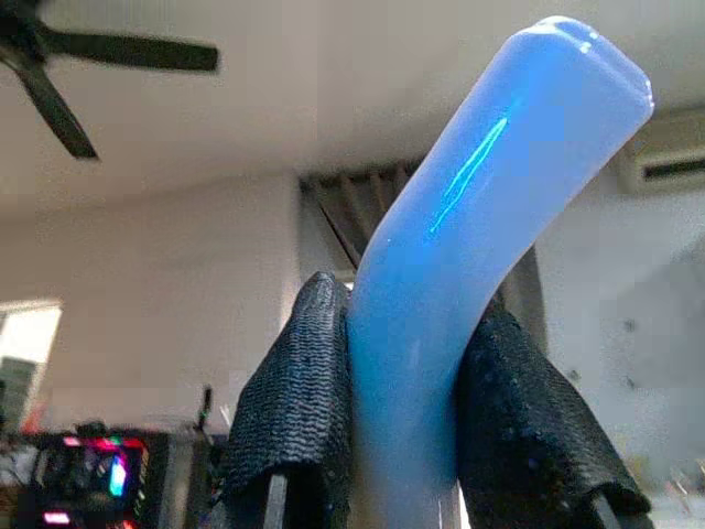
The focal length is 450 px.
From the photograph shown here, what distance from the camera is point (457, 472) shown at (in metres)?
0.073

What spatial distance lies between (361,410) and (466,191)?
0.128 ft

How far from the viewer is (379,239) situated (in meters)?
0.076

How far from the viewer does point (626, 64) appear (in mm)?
71

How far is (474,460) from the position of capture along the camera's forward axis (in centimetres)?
6.5

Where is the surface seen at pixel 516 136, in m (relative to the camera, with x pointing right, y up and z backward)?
(0.025, 0.019, -0.068)

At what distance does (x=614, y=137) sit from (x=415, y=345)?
1.80 inches

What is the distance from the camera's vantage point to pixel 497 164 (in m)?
0.069

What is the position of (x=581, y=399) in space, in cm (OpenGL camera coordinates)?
(3.2, -2.0, -6.1)

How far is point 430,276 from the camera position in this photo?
0.070 meters

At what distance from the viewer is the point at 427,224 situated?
0.070 meters

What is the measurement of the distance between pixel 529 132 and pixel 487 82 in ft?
0.039

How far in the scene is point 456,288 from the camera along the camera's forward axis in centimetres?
7.0

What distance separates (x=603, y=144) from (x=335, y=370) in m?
0.055

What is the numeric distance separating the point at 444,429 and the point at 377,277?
0.027 meters

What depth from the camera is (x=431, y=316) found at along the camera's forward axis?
71 mm

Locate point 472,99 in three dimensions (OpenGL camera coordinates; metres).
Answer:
(0.020, 0.027, -0.075)
